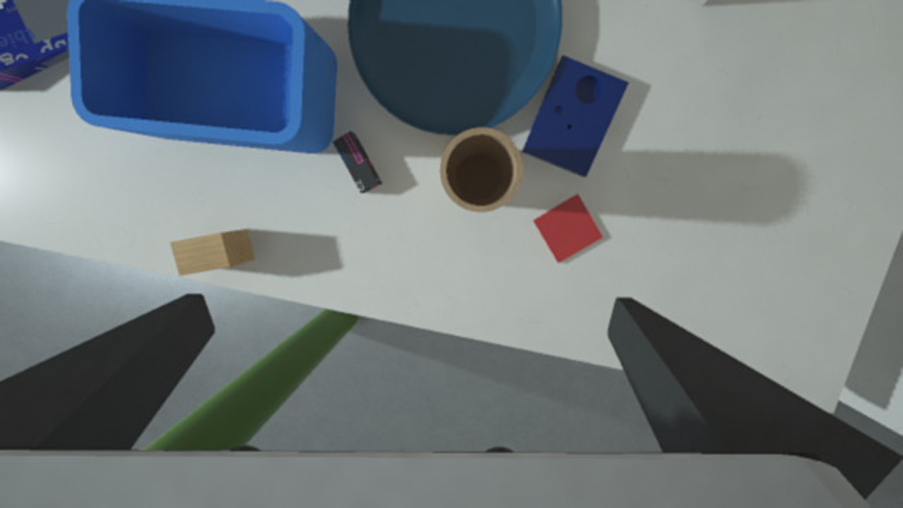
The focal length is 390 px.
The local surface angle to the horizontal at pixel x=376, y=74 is 23°.
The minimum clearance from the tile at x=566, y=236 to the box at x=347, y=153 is 15 cm.
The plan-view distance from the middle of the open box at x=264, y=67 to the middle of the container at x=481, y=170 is 24 cm.
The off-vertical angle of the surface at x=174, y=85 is 90°.
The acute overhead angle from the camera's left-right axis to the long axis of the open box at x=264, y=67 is 6°.
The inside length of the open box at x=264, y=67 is 16 cm.
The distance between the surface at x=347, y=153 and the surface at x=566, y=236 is 21 cm.
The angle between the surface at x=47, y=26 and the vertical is 80°.
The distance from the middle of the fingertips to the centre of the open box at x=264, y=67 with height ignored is 24 cm.
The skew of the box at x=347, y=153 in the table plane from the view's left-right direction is 62°.
